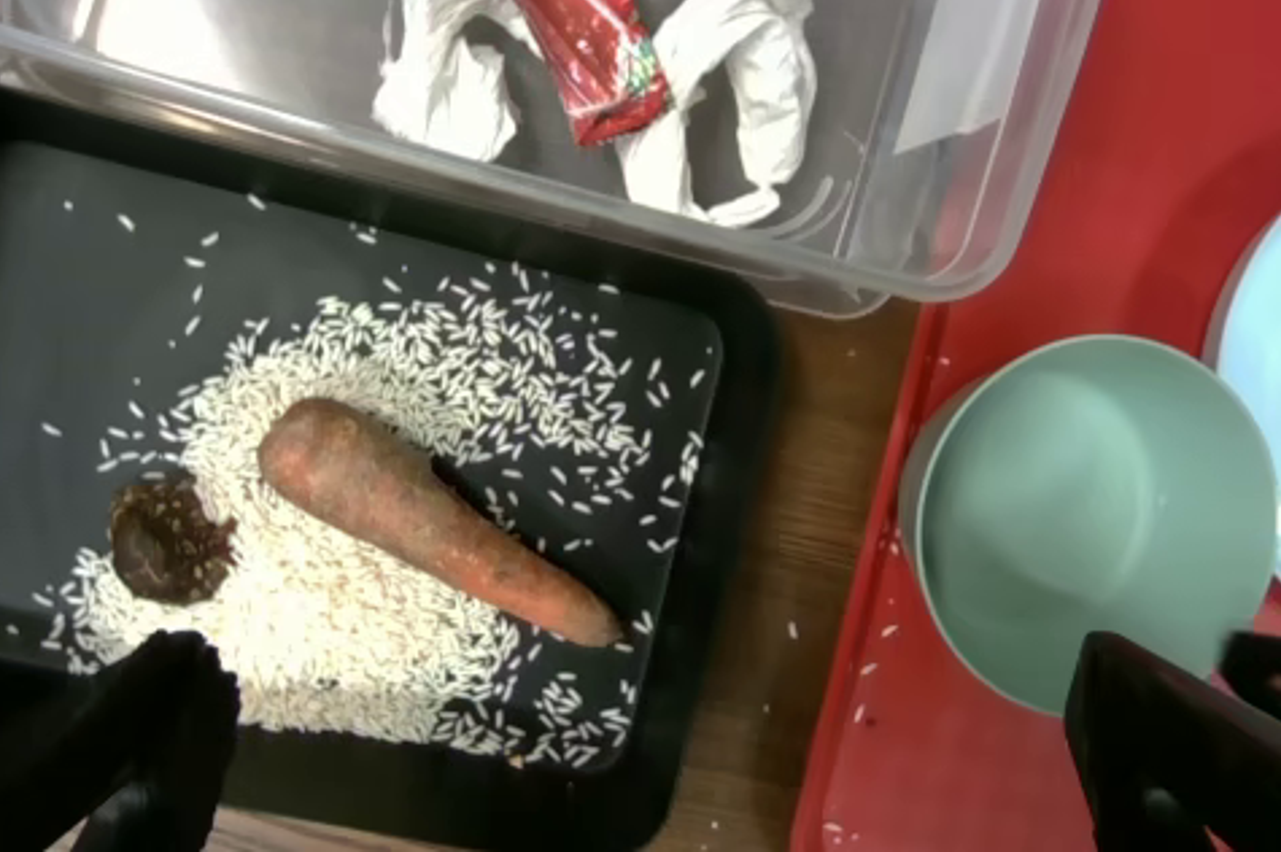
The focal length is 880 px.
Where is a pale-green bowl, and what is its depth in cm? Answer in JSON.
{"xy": [1090, 500], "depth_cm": 31.3}
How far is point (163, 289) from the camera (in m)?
0.28
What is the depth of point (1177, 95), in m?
0.31
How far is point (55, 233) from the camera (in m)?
0.28
